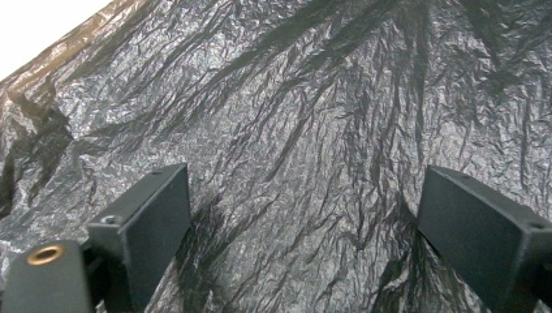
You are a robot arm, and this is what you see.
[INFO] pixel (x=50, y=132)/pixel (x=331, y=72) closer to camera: Pixel (x=50, y=132).
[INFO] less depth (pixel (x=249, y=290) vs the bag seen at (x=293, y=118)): Pixel (x=249, y=290).
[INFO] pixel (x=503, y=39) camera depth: 6 inches.
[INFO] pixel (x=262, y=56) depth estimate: 6 inches.
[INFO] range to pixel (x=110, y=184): 4 inches.
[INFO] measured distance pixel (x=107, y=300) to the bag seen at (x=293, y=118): 4 inches.
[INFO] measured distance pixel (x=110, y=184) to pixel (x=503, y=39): 8 inches.
